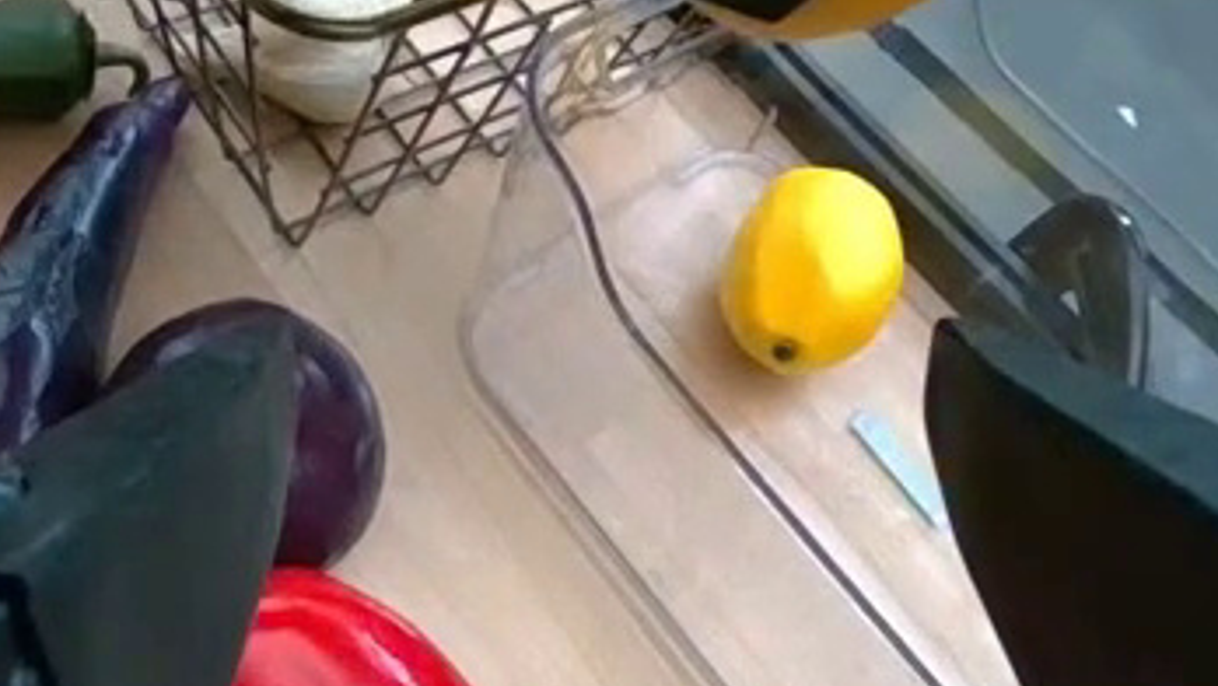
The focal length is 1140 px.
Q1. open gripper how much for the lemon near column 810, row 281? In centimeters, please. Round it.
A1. 5 centimeters

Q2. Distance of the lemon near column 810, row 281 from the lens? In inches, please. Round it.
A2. 13 inches

